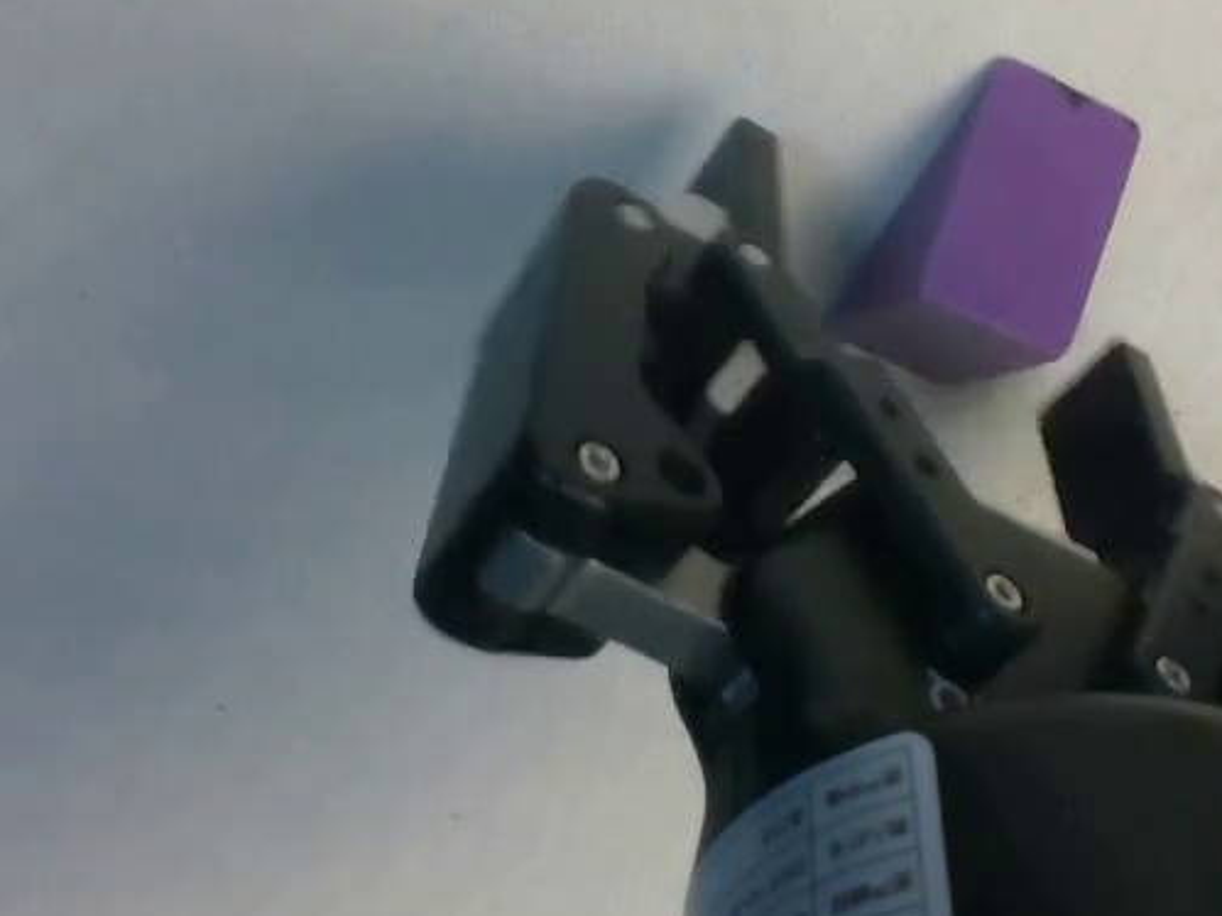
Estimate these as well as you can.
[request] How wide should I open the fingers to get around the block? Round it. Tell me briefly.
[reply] About 0.03 meters, judging by the image.
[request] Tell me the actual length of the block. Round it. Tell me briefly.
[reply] 0.06 meters, roughly.
